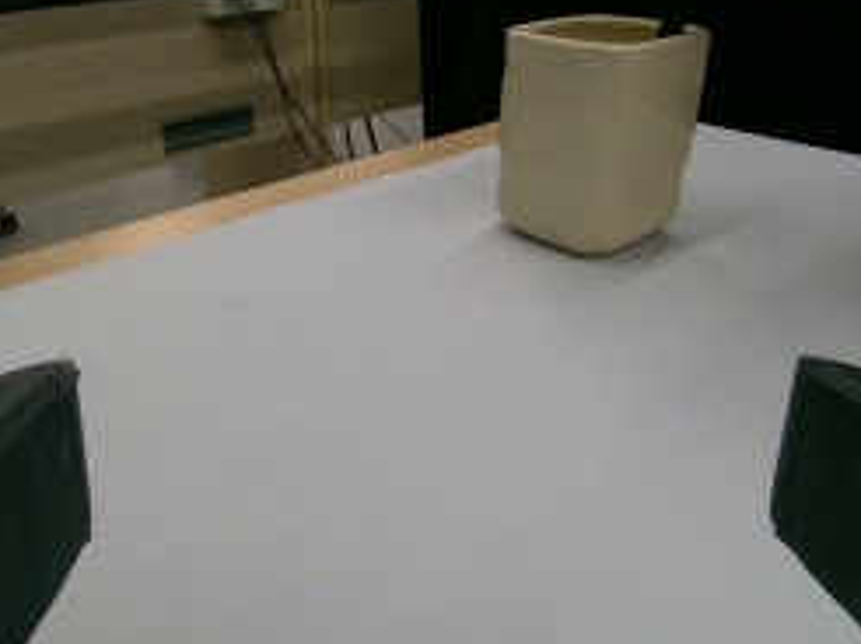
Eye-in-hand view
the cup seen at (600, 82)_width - 9.6 centimetres
